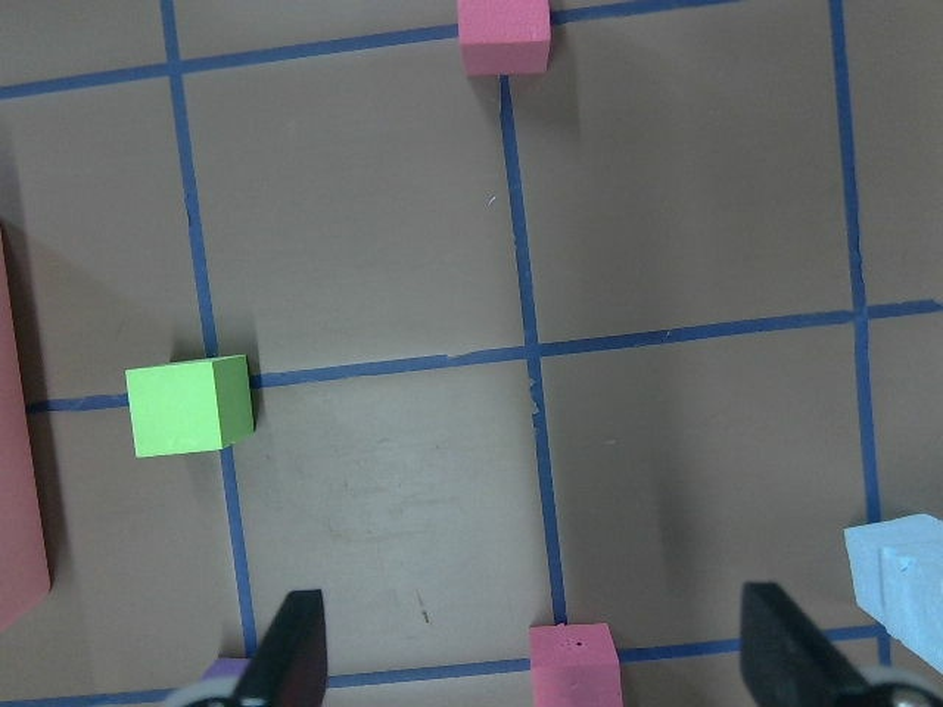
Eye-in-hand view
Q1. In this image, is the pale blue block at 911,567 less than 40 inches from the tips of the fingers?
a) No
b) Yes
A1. b

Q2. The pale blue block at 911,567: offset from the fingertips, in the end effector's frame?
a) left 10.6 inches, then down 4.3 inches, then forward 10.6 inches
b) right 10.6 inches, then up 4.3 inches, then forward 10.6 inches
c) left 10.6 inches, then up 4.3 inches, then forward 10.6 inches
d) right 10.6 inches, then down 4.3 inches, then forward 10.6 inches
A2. d

